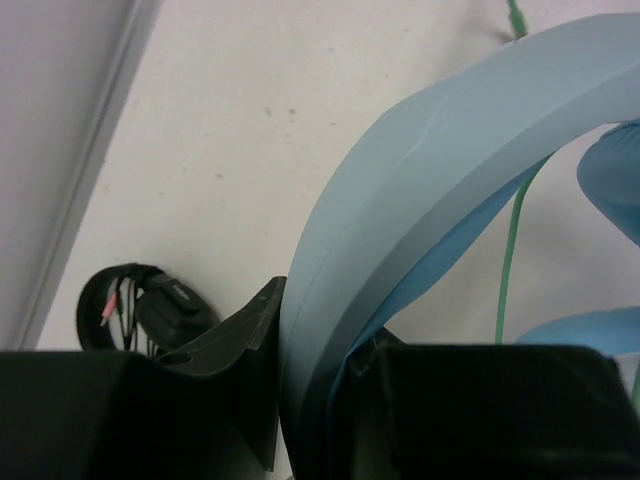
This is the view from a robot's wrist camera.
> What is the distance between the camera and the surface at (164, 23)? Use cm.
About 43.9 cm from the camera.
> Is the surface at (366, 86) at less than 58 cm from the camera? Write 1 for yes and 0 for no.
1
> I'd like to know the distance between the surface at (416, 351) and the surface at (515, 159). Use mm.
I'd say 44 mm.
